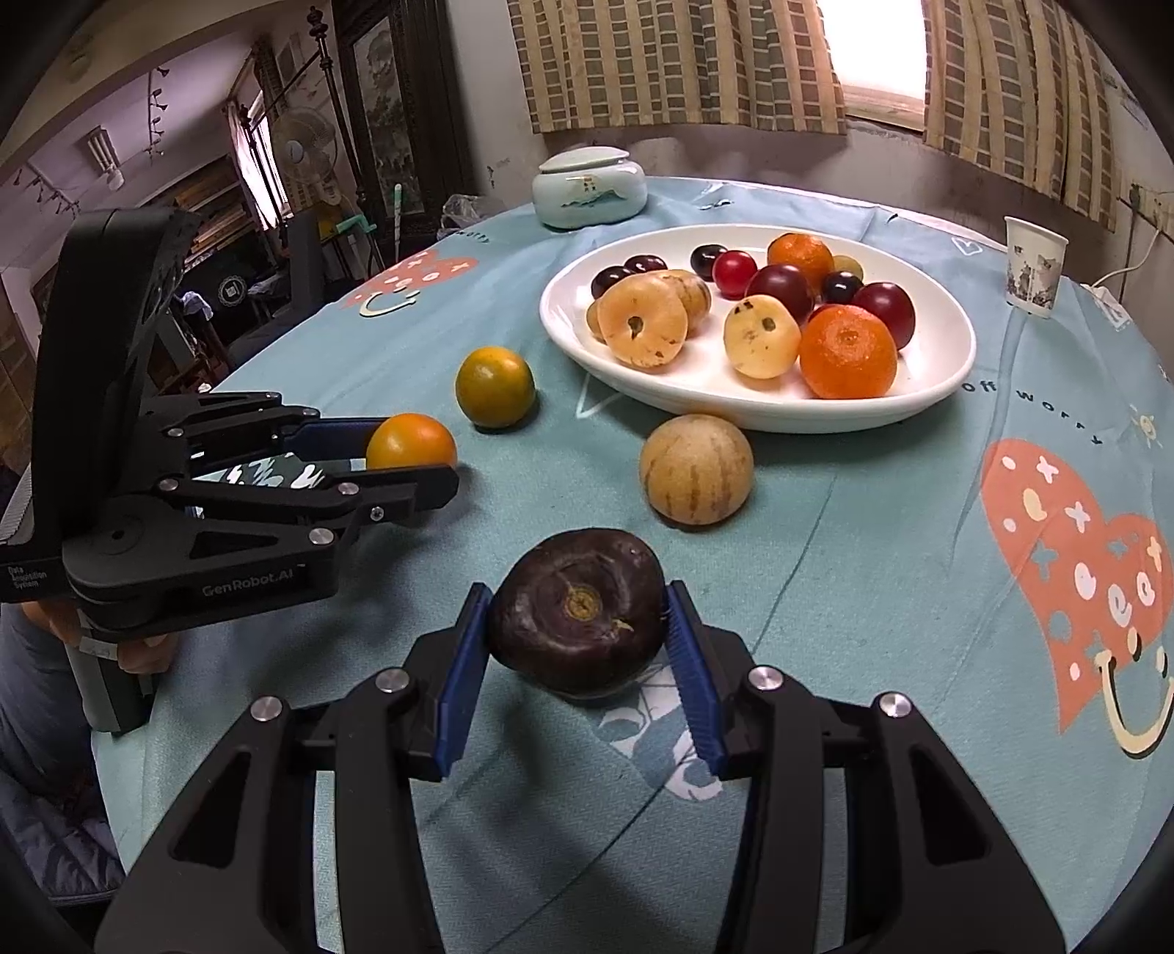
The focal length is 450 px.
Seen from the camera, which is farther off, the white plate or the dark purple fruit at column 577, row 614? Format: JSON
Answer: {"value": "white plate"}
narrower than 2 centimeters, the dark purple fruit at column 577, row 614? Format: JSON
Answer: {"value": false}
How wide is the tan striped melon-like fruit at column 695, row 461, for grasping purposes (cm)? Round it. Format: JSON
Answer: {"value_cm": 4}
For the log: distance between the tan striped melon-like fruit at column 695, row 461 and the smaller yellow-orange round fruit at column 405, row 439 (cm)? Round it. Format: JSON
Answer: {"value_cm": 11}
